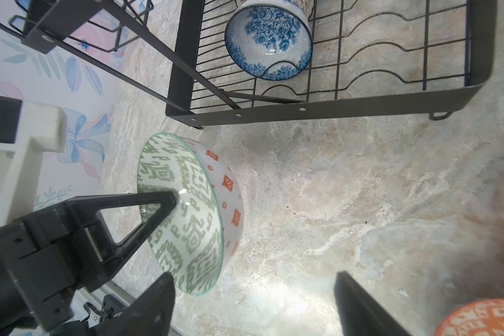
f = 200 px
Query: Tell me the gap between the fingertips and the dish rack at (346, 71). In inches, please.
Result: ~11.3 inches
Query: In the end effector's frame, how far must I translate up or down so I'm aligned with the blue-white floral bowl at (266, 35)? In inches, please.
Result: 4.8 inches up
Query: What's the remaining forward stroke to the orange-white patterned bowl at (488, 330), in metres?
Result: ~0.037 metres
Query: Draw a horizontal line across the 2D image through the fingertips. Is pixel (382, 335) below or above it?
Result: below
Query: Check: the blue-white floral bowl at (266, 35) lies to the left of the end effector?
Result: no
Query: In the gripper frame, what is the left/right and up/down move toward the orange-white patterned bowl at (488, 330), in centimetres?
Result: 21.5 centimetres to the right and 11.6 centimetres down
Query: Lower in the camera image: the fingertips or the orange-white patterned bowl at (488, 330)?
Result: the orange-white patterned bowl at (488, 330)
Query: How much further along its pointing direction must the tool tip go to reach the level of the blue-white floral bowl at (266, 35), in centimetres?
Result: ~29.1 centimetres
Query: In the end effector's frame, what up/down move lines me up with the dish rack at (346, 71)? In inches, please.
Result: 3.0 inches up
